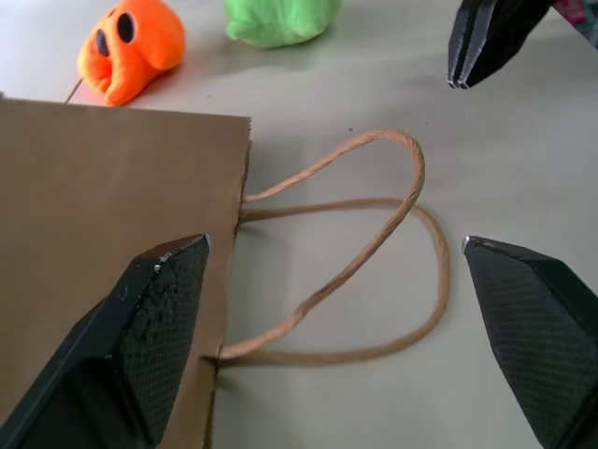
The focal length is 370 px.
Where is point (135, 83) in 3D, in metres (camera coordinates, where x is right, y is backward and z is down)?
(-0.121, -0.271, -0.105)

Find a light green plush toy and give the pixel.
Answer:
[280,19]

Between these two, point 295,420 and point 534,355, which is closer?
point 534,355

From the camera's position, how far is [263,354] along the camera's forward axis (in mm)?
140

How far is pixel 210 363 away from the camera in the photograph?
13.3cm

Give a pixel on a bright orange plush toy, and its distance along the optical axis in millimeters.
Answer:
[129,47], 263 millimeters

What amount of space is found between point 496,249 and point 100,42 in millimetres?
304

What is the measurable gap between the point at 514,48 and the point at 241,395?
0.178 metres

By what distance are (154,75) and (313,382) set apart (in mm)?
254

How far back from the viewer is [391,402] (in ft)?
0.410

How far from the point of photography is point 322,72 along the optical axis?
26.3cm

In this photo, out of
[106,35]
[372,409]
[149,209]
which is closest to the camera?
[372,409]

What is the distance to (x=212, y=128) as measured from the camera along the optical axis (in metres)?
0.203

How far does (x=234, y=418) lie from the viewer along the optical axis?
0.422 ft

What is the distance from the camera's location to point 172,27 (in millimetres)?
278

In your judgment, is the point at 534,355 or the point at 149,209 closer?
the point at 534,355

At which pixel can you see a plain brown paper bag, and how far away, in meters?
(103,215), 0.166 meters

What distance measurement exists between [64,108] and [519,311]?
0.235 m

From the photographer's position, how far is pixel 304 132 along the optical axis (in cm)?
21.9

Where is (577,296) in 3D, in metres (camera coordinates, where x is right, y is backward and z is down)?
(0.050, -0.065, 0.013)
